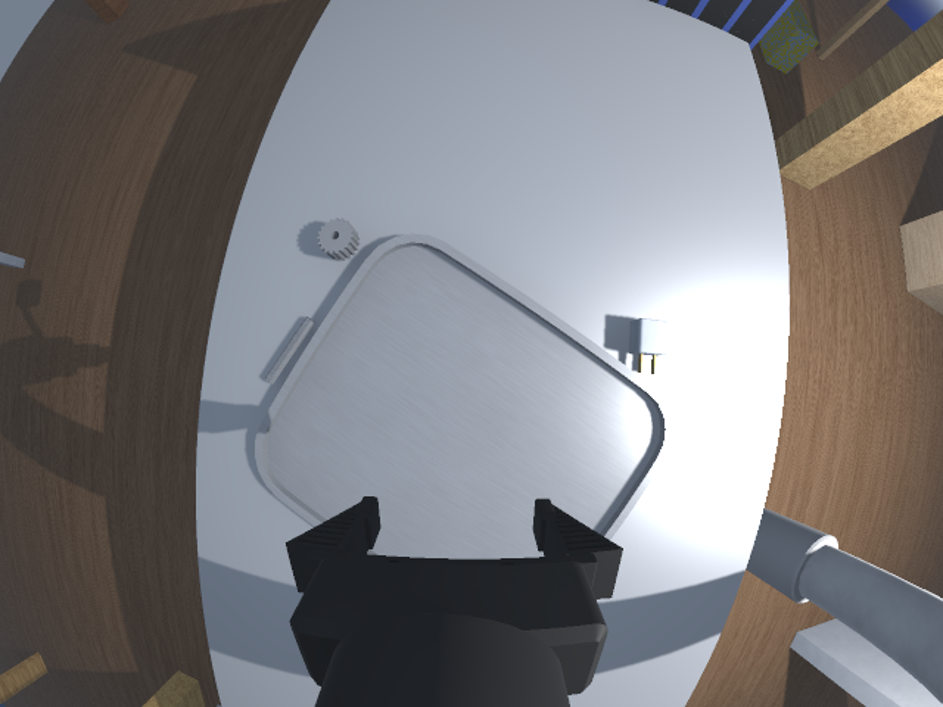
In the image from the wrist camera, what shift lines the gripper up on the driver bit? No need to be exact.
Approximately 14 cm left and 5 cm up.

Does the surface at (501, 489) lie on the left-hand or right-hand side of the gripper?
Right for the surface at (501, 489).

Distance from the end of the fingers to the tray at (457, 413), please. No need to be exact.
About 15 cm from the tray.

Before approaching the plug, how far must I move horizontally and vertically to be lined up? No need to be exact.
Approximately 15 cm right and 6 cm up.

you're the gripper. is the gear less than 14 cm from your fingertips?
no

